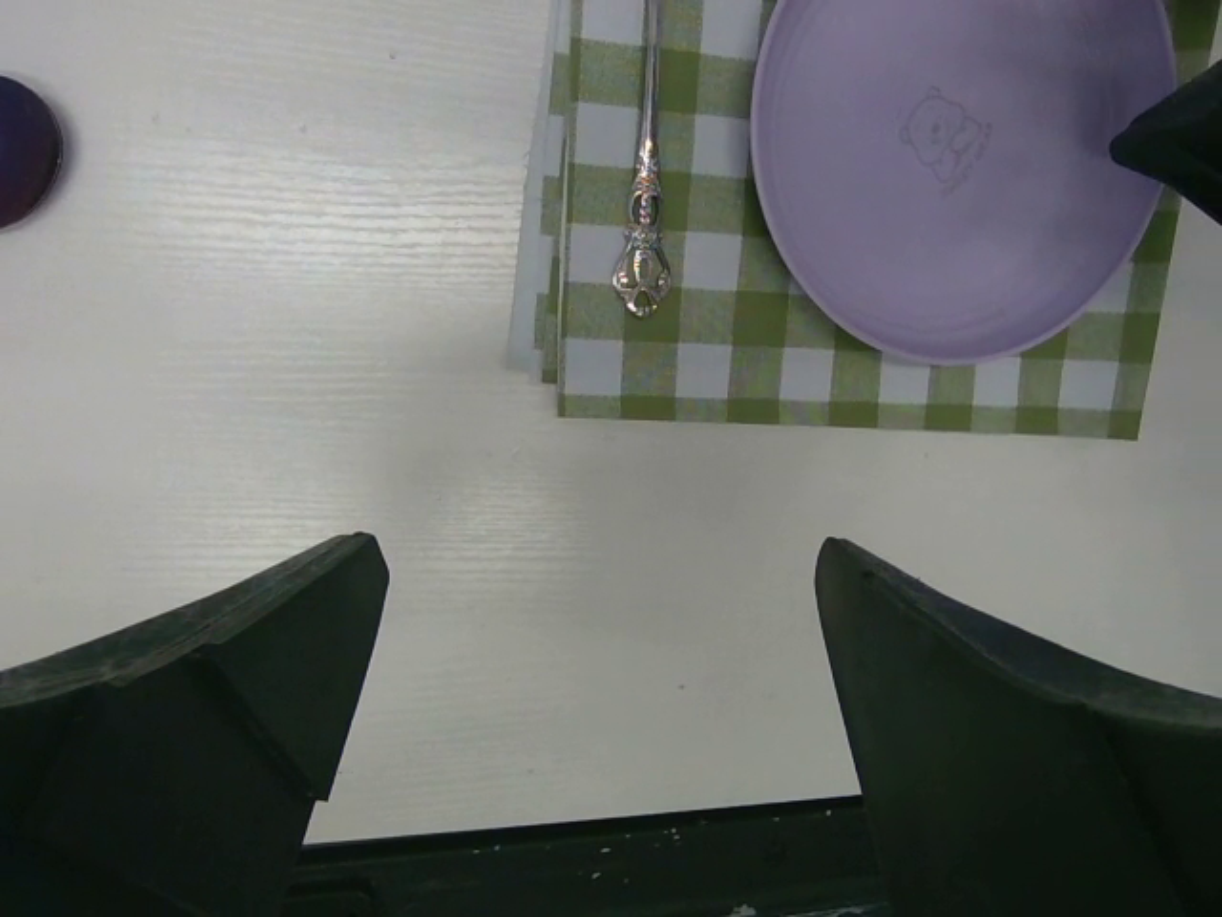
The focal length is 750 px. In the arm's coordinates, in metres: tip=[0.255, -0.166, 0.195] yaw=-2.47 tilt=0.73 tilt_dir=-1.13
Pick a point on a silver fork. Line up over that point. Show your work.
Silver fork: pixel (642, 268)
Spot straight below the gripper: (528, 426)
Error right in the picture ≈ 0.051 m
Error up in the picture ≈ 0.068 m
Picture right, in the arm's axes = (cos(yaw), sin(yaw)) = (cos(-2.47), sin(-2.47)) = (-0.783, -0.622)
Picture up, in the arm's axes = (-sin(yaw), cos(yaw)) = (0.622, -0.783)
Move = error right * picture right + error up * picture up = 0.051 * (-0.783, -0.622) + 0.068 * (0.622, -0.783) = (0.002, -0.085) m
Target = tip + move = (0.255, -0.166) + (0.002, -0.085) = (0.257, -0.251) m
Length of the move = sqrt(0.002^2 + (-0.085)^2) = 0.085 m
Lined up before the move (within 0.02 m)? 0.085 >= 0.02, so no
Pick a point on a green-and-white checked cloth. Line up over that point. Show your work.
Green-and-white checked cloth: pixel (739, 352)
Spot straight below the gripper: (528, 426)
Error right in the picture ≈ 0.096 m
Error up in the picture ≈ 0.032 m
Picture right, in the arm's axes = (cos(yaw), sin(yaw)) = (cos(-2.47), sin(-2.47)) = (-0.783, -0.622)
Picture up, in the arm's axes = (-sin(yaw), cos(yaw)) = (0.622, -0.783)
Move = error right * picture right + error up * picture up = 0.096 * (-0.783, -0.622) + 0.032 * (0.622, -0.783) = (-0.055, -0.085) m
Target = tip + move = (0.255, -0.166) + (-0.055, -0.085) = (0.200, -0.251) m
Length of the move = sqrt((-0.055)^2 + (-0.085)^2) = 0.101 m
Lined up before the move (within 0.02 m)? 0.101 >= 0.02, so no
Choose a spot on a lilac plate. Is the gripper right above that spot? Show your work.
Lilac plate: pixel (948, 201)
Spot straight below the gripper: (528, 426)
Error right in the picture ≈ 0.193 m
Error up in the picture ≈ 0.101 m
Picture right, in the arm's axes = (cos(yaw), sin(yaw)) = (cos(-2.47), sin(-2.47)) = (-0.783, -0.622)
Picture up, in the arm's axes = (-sin(yaw), cos(yaw)) = (0.622, -0.783)
Move = error right * picture right + error up * picture up = 0.193 * (-0.783, -0.622) + 0.101 * (0.622, -0.783) = (-0.088, -0.199) m
Target = tip + move = (0.255, -0.166) + (-0.088, -0.199) = (0.167, -0.365) m
Length of the move = sqrt((-0.088)^2 + (-0.199)^2) = 0.218 m
Lined up (within 0.02 m)? 0.218 >= 0.02, so no
